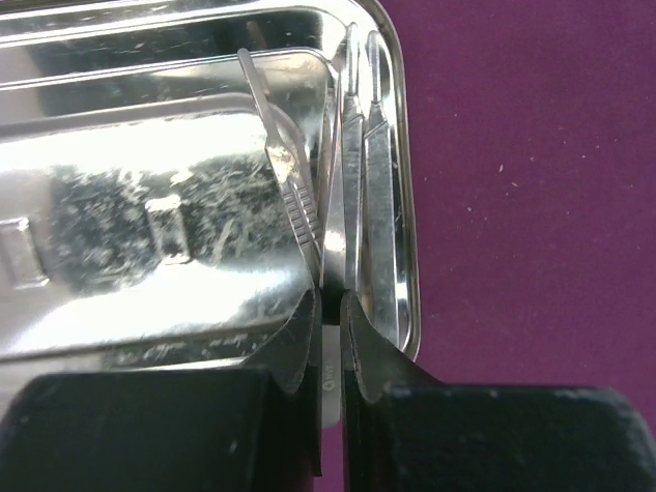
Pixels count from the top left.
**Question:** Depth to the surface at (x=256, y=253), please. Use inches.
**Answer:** 6.3 inches.

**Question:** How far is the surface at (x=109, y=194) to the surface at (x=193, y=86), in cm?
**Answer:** 5.2 centimetres.

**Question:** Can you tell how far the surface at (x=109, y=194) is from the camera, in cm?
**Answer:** 15.4 centimetres.

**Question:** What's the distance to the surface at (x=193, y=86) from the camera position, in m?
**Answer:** 0.144 metres.

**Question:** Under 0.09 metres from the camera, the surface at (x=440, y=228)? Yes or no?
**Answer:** No.

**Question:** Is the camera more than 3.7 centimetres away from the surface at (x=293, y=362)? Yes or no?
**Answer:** Yes.

